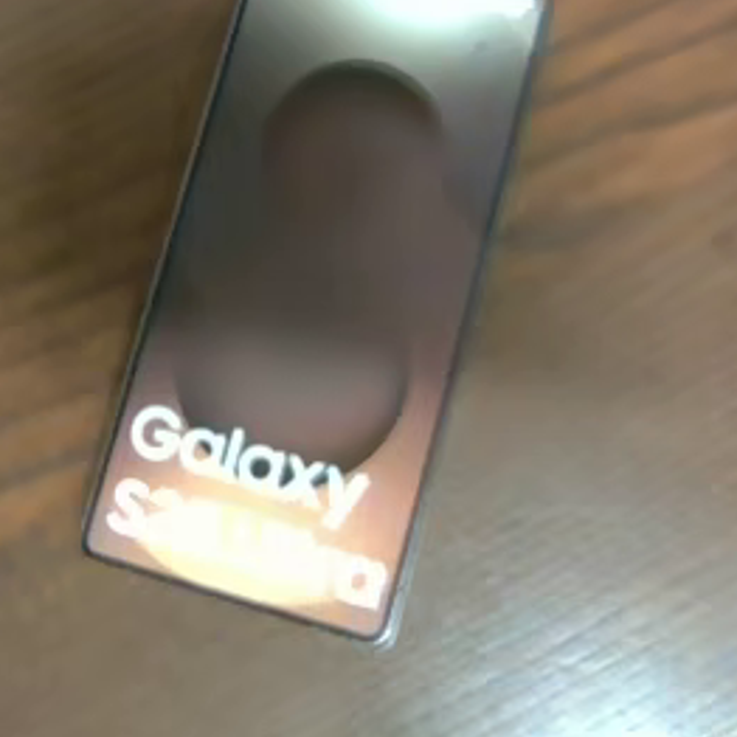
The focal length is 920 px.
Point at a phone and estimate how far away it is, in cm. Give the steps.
Pixel: (254, 502)
Edges: (168, 241), (465, 317)
Size in pixels = √((465 − 168)² + (317 − 241)²) = 307 px
True size ≈ 7.6 cm
Depth = focal length × true size / size in pixels = 920 × 7.6 / 307 = 22.8 cm
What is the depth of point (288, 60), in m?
0.231
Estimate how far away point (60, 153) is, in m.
0.238
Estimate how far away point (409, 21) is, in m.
0.228
